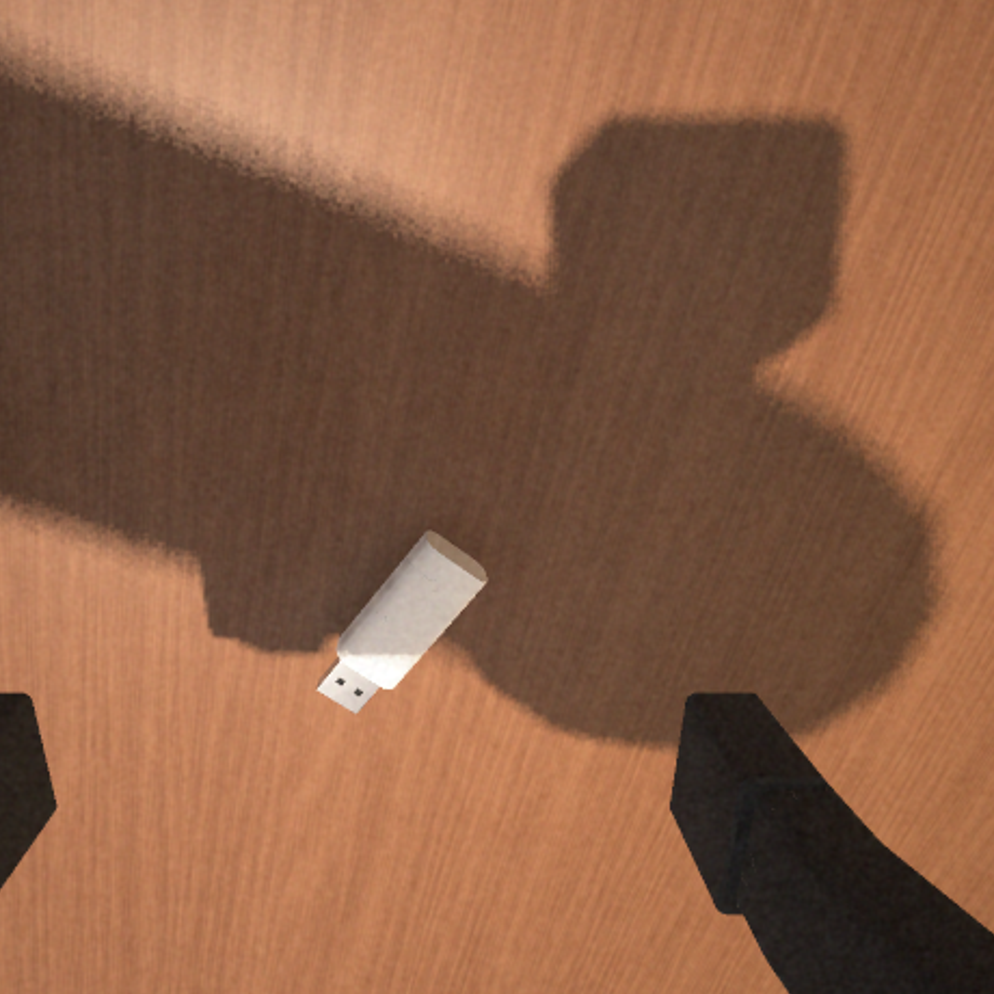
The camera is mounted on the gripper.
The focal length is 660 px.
The separation between the fingertips and the USB stick @ (x=403, y=621) measures 1.9 inches.
To center on the spot at (x=673, y=753), the arm must translate right.
The approach depth from the fingertips to the spot at (x=673, y=753) is about 2.4 inches.
